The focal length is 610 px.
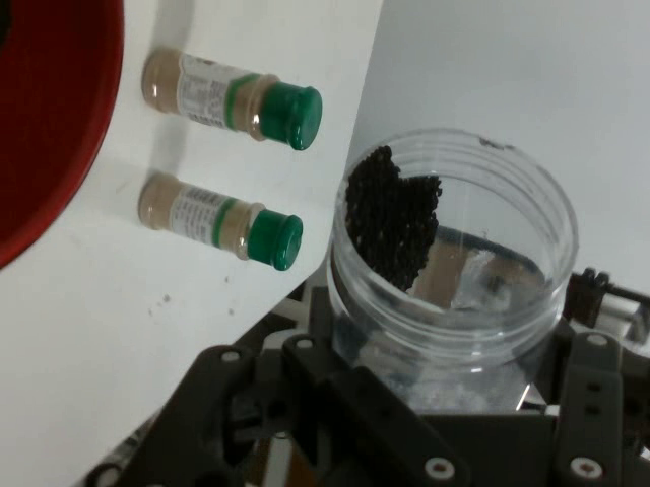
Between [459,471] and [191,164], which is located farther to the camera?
[191,164]

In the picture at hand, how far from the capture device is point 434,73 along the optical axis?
914mm

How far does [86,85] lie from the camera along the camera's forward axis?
24.3cm

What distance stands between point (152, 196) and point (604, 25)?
677 millimetres

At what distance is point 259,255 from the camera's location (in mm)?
376

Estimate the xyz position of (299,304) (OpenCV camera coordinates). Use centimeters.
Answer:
(-5.4, 12.6, 124.1)

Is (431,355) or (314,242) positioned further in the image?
(314,242)

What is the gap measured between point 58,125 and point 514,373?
0.192 m

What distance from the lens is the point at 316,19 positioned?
1.845 feet

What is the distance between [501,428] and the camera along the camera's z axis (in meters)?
0.114

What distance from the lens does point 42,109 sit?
0.794ft

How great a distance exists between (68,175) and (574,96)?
0.776m

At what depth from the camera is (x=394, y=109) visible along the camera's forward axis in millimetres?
963

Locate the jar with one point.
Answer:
(457, 283)

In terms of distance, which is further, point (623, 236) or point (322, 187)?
point (623, 236)

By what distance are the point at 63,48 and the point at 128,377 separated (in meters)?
0.274

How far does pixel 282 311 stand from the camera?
1.252 metres

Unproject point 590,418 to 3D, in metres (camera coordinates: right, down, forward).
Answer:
(0.047, 0.031, 0.109)
